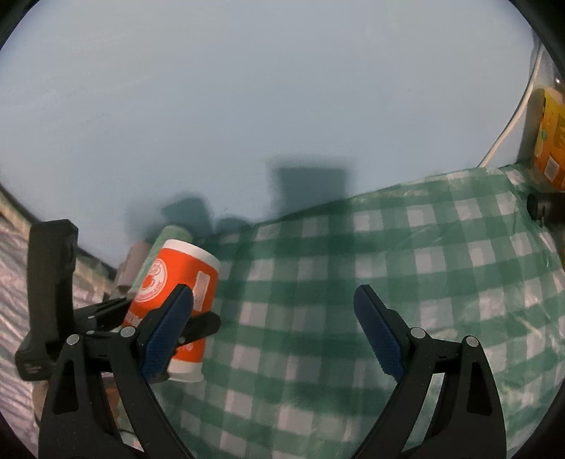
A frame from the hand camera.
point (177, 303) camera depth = 9.0cm
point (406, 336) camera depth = 6.5cm
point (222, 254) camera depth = 32.3cm
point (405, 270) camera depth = 19.1cm
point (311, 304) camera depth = 22.0cm
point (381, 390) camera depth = 13.7cm
